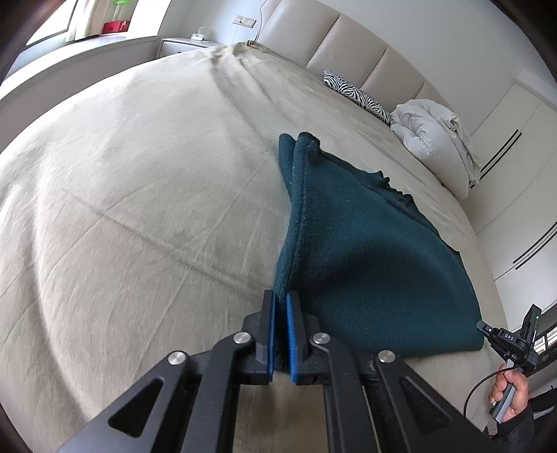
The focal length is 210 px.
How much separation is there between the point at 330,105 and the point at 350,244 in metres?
0.673

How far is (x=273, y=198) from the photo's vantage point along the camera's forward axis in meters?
0.183

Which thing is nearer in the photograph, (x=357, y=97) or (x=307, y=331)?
(x=307, y=331)

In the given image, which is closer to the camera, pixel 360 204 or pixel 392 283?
pixel 392 283

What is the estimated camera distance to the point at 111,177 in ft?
0.383

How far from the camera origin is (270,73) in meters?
0.541

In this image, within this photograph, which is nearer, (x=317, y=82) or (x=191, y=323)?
(x=191, y=323)

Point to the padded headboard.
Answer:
(347, 45)

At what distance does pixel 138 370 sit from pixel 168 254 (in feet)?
0.220

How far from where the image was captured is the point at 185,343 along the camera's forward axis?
0.091m

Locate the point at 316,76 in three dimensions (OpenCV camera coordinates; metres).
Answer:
(0.300, -1.254, 1.268)

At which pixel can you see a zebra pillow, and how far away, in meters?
(358, 98), 1.147 meters

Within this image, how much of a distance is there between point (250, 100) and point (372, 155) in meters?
0.315

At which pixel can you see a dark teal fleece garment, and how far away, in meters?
(365, 250), 0.185 meters

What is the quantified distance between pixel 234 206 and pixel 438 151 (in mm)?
1271

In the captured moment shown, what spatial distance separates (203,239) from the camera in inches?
5.08

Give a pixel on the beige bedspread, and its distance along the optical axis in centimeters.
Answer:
(139, 191), 12.3 centimeters

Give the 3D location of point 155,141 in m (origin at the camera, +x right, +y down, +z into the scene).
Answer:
(-0.110, -0.089, 0.156)

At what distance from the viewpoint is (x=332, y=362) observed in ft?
0.209

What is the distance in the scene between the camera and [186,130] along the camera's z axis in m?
0.185

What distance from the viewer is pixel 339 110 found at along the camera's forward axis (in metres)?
0.650
